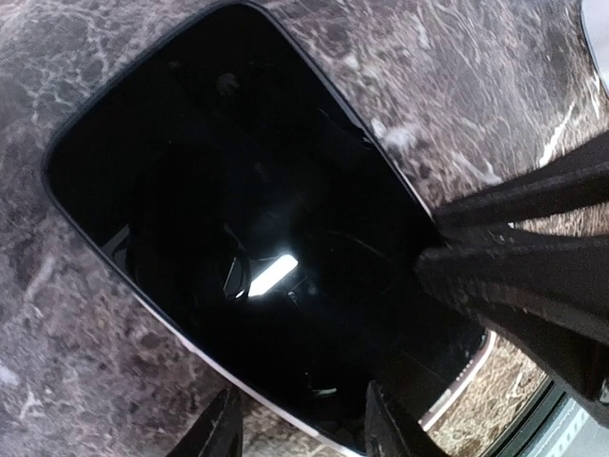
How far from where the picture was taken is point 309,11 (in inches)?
3.71

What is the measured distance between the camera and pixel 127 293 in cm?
8.5

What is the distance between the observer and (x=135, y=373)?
0.086m

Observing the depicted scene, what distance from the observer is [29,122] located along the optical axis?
7.3 cm

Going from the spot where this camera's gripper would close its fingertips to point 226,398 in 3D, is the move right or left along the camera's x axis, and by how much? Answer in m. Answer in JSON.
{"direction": "left", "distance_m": 0.022}

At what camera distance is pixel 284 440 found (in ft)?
0.329

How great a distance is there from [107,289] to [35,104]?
0.063 meters

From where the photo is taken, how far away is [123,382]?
8.5 centimetres

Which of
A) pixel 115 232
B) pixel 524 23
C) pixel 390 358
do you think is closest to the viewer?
pixel 115 232

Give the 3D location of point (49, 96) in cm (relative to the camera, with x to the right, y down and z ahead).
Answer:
(-7.6, -4.1, 7.5)

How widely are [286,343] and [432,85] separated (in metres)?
0.103

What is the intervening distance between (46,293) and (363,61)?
0.127 m

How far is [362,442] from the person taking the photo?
9.6 centimetres

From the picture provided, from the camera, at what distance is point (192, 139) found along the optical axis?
0.069 metres

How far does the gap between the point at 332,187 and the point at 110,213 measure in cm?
5.4

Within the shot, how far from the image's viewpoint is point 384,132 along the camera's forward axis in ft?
0.339

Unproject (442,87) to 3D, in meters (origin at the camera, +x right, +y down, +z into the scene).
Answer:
(0.056, -0.055, 0.109)

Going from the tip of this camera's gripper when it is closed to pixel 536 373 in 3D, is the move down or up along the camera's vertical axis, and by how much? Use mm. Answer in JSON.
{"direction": "down", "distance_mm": 27}

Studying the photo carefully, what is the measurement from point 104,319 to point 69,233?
0.089ft

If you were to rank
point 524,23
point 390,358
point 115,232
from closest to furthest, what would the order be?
point 115,232 < point 390,358 < point 524,23

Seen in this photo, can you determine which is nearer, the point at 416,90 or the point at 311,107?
the point at 311,107

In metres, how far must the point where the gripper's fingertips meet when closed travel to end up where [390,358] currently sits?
0.030

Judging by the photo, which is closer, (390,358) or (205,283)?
(205,283)

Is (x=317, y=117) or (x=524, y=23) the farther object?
(x=524, y=23)

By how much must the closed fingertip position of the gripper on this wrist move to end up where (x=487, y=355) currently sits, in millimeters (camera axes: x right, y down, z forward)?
(77, -2, 21)

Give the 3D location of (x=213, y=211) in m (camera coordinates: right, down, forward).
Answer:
(-0.019, -0.004, 0.073)

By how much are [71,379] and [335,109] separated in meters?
0.114
